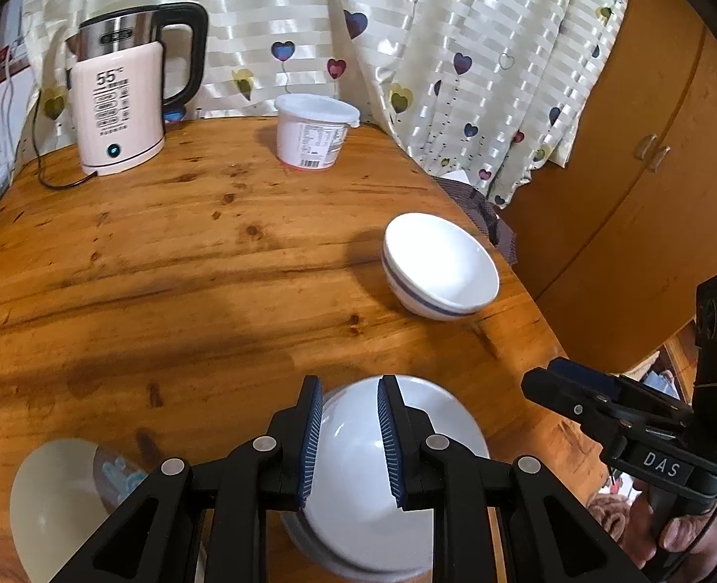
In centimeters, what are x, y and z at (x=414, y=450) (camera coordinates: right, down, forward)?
(1.6, 4.3, 7.4)

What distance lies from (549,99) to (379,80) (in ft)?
1.784

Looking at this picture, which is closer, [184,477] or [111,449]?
[184,477]

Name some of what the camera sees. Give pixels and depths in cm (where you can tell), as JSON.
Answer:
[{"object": "metal bowl", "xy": [349, 572]}, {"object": "wooden cabinet", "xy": [646, 173]}, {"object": "white bowl", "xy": [349, 476], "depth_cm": 12.8}, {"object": "kettle", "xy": [121, 94]}, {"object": "white lidded tub", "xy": [312, 131], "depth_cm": 34.3}, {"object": "round wooden table", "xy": [151, 272], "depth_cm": 22.7}]

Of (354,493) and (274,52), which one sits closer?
(354,493)

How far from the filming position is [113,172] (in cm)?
29.3

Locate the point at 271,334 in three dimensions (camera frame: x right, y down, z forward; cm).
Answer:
(-6.7, 3.3, 22.8)

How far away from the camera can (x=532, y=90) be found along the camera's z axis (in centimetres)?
61.1

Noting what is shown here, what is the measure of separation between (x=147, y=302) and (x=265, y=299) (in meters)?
0.104

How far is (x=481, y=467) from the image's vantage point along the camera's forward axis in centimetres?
6.9

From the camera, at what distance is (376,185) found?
41.9 cm

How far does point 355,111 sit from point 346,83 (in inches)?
10.57

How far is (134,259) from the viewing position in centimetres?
22.9

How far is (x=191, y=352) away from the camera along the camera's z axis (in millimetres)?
198

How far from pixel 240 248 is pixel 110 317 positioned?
5.46 inches

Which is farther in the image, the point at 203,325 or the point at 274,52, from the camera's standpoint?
the point at 274,52

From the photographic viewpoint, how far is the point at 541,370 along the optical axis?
0.471 ft

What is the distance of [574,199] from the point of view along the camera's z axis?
2.458ft
